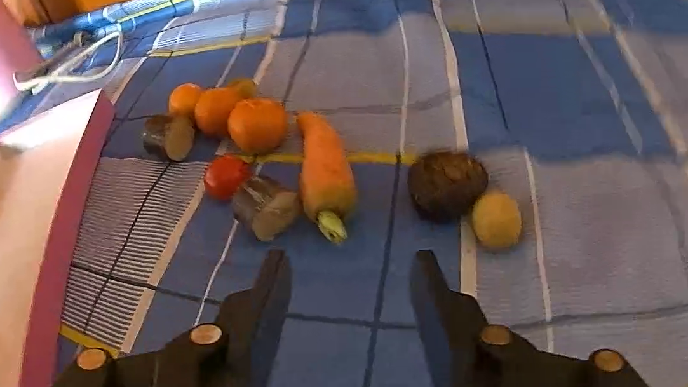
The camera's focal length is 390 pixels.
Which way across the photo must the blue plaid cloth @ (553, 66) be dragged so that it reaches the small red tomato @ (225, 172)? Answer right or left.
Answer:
left
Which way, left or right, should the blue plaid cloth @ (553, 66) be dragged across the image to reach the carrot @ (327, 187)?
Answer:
left
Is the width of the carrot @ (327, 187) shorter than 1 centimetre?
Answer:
no
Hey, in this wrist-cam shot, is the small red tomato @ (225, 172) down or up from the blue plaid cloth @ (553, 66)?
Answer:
down
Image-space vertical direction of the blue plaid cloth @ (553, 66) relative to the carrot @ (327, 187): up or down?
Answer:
up
